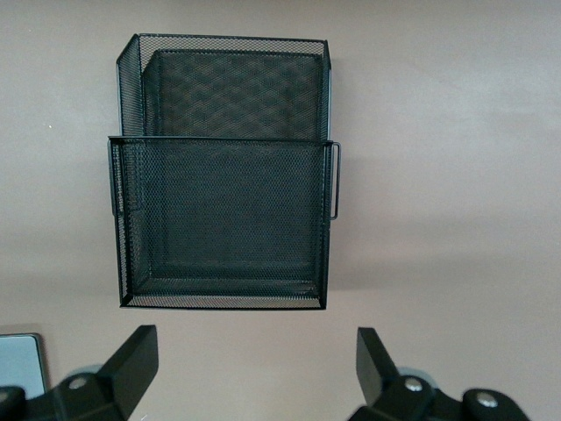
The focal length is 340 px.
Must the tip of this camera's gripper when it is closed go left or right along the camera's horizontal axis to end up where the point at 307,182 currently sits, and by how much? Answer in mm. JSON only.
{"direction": "right", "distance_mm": 48}

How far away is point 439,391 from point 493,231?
1.733 ft

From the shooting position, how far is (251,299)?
419mm

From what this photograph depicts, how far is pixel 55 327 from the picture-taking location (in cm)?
56.0

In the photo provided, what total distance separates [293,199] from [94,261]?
0.34 meters

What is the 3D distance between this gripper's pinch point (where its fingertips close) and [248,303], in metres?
0.26

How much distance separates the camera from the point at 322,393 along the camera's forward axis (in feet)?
1.93

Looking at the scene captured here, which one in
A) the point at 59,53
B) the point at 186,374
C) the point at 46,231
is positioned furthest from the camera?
the point at 186,374

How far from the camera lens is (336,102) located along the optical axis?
511mm

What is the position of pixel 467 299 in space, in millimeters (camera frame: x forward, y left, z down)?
(565, -310, 147)

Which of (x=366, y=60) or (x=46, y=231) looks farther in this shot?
(x=46, y=231)

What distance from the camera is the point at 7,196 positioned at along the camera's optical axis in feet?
1.72

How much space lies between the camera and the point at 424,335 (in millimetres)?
575

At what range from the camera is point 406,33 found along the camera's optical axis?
0.50 meters

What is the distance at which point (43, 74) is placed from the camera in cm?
49.6

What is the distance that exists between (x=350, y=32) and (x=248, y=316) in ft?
1.54

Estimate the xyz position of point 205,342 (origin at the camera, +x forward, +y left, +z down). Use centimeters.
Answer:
(57.0, 13.0, 22.0)

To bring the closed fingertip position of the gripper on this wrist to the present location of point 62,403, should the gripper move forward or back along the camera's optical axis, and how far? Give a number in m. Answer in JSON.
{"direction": "back", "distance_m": 0.066}

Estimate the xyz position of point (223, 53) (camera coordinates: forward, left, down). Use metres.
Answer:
(0.495, 0.087, -0.231)

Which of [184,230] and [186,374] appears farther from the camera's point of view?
[186,374]

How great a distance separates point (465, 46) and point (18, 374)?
887 mm

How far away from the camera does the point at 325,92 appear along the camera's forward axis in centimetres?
44.9

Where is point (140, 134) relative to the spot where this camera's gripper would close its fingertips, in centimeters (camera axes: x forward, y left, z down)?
(27.7, 17.4, -16.0)

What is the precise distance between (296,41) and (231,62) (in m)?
0.11

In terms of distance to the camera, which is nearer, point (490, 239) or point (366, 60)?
point (366, 60)

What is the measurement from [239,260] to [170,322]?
0.16 meters

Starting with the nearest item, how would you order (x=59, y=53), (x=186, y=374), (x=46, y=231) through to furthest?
(x=59, y=53)
(x=46, y=231)
(x=186, y=374)
